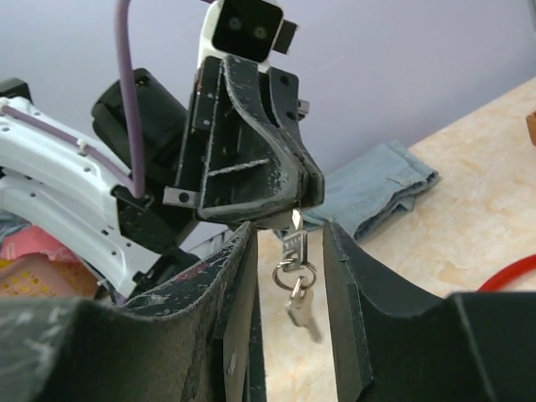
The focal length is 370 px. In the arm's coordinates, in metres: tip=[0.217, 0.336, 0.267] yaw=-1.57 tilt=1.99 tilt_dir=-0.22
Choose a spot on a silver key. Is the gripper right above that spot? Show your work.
Silver key: at (305, 295)
Going straight down, the gripper lands at: (297, 235)
Offset right in the image ≈ -0.006 m, after correcting for the viewing angle (in raw pixels, the point is right of the landing spot)
Offset up in the image ≈ -0.012 m
Image right, in the arm's axes = (cos(yaw), sin(yaw)) = (cos(-1.57), sin(-1.57)) = (0.001, -1.000)
Image up, in the arm's axes = (-sin(yaw), cos(yaw)) = (1.000, 0.001)
Move = offset right × image right + offset up × image up = -0.006 × (0.001, -1.000) + (-0.012) × (1.000, 0.001) = (-0.012, 0.006) m
New position = tip + move = (0.217, 0.336) + (-0.012, 0.006) = (0.205, 0.342) m
Length of the move = √((-0.012)² + 0.006²) = 0.013 m
Lined up (within 0.02 m)? 0.013 < 0.02, so yes
